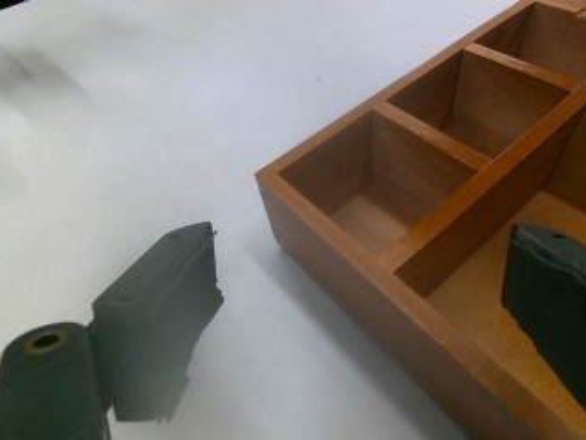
- Tell me how far it is between point <321, 384> and point <453, 378>. In centimeters, please. Just the number.
= 5.9
- point <68, 120> or point <557, 264> nearer to camera
= point <557, 264>
- What's the distance between point <68, 120> and point <231, 178>? In centimeters, please. Just the number.
= 15.4
- Quick one: depth of point <70, 127>? In centimeters, please. Just the number.
= 29.8
- Where along the depth axis is point <453, 378>, counting from the camera? In centimeters, please. Just the number.
= 11.2
- please estimate depth for point <321, 384>
In centimeters, please. Just the number.
= 15.5
- Hey, which is nearer the camera, point <396, 244> or point <231, 178>?
= point <396, 244>
